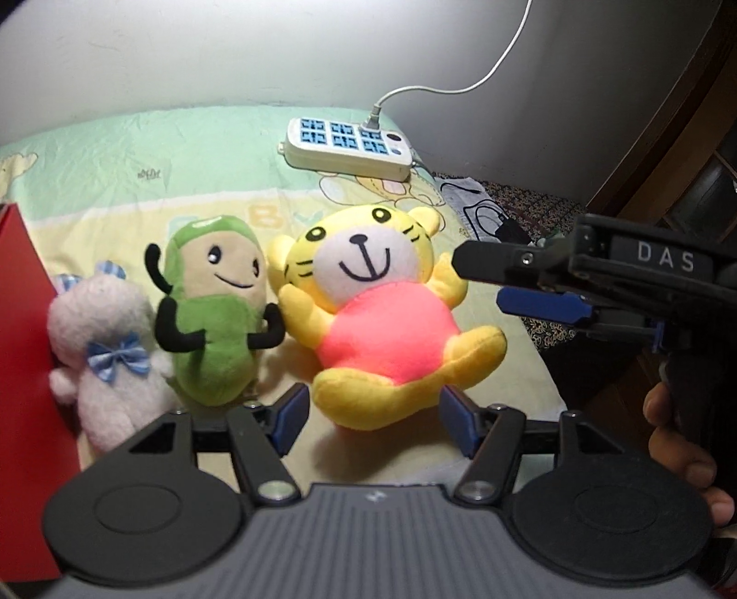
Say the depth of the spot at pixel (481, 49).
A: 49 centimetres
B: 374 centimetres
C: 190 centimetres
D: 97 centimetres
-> A
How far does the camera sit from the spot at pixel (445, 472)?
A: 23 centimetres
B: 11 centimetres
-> A
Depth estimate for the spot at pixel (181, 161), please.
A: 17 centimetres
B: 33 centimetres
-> B
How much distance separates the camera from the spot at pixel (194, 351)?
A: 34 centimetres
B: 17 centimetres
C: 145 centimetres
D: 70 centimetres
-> B
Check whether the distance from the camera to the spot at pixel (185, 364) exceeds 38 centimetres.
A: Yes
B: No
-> B
